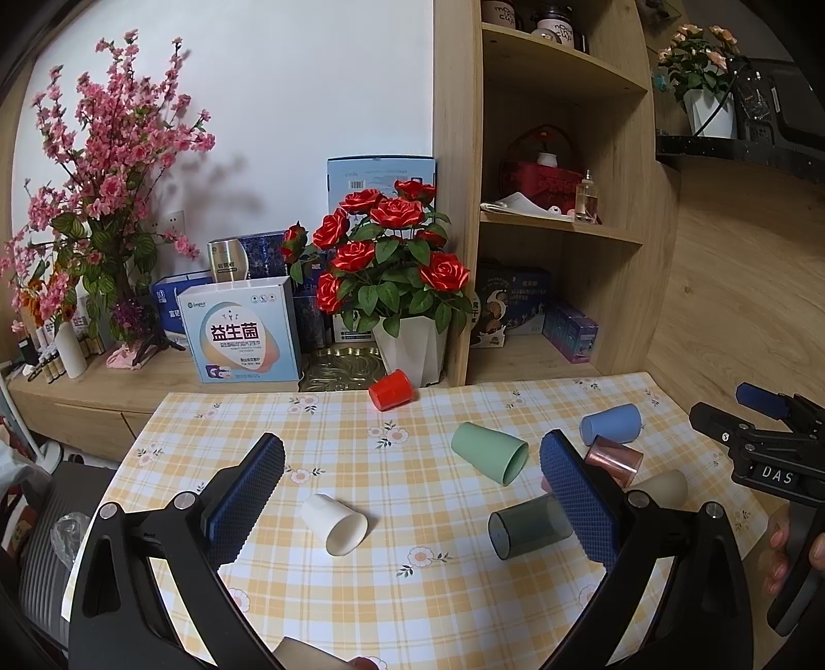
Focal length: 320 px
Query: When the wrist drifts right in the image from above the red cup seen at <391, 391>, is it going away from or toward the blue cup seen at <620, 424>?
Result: toward
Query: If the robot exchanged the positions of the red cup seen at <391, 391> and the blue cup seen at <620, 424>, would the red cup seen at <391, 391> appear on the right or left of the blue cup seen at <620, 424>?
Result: right
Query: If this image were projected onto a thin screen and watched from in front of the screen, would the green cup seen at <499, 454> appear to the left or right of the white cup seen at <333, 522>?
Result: right
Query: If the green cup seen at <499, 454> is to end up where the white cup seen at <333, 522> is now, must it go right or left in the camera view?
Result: left
